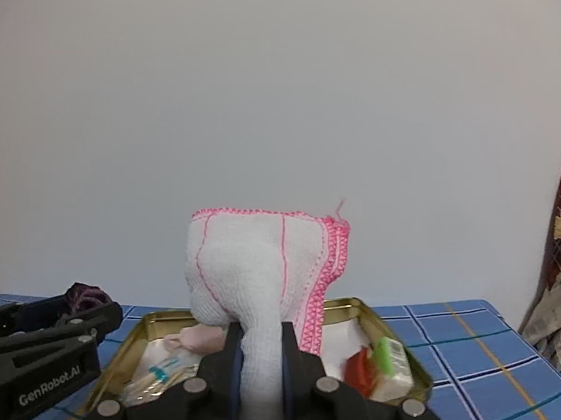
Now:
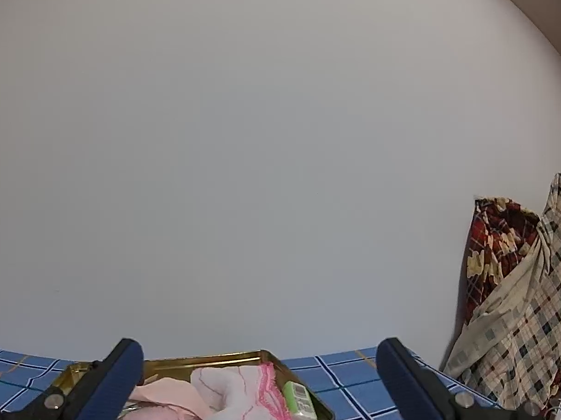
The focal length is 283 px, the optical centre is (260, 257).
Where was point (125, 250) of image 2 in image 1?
[205, 189]
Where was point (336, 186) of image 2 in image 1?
[429, 124]
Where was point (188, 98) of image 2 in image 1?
[262, 31]
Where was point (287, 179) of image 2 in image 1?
[378, 113]
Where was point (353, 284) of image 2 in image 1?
[446, 232]
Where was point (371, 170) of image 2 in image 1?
[463, 110]
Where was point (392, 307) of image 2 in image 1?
[482, 261]
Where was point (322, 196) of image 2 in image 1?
[415, 133]
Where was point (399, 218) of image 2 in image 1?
[492, 164]
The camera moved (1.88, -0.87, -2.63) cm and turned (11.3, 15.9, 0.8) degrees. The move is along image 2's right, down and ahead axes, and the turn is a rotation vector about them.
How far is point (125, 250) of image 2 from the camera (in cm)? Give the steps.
In image 1: (205, 189)
Lens distortion: too large to triangulate
Estimated depth ≈ 39.8 cm
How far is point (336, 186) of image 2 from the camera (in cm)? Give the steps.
In image 1: (429, 124)
Lens distortion: too large to triangulate
Estimated depth ≈ 44.4 cm
